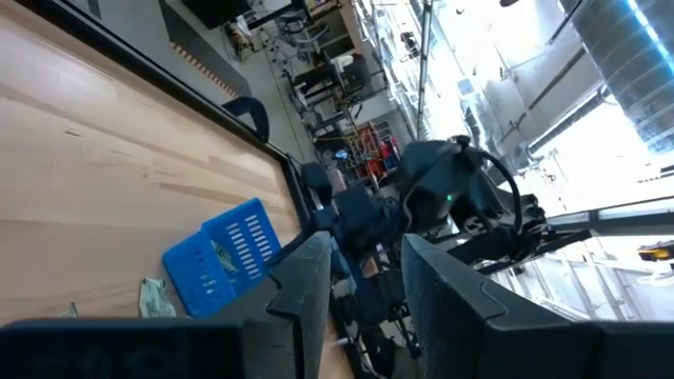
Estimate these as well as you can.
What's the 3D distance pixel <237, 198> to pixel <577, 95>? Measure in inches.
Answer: About 136.5 in.
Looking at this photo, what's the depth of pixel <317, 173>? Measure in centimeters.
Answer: About 39.4 cm.
